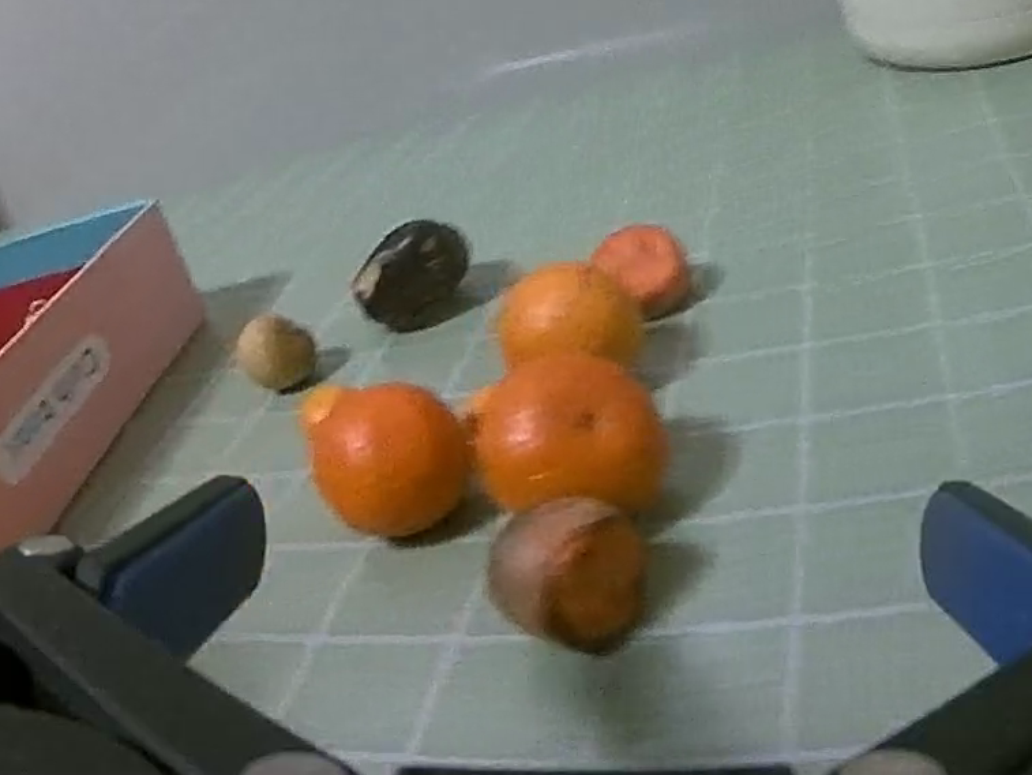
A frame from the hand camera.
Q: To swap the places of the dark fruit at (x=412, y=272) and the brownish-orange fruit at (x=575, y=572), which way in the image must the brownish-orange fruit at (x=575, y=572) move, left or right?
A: Left
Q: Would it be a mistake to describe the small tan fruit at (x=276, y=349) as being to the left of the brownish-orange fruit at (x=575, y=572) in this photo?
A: No
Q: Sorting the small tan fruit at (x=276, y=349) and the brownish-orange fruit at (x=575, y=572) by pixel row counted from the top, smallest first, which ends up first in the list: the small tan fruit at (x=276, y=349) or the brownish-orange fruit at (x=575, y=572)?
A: The small tan fruit
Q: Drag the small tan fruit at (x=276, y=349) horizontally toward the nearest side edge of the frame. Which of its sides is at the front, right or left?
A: Left
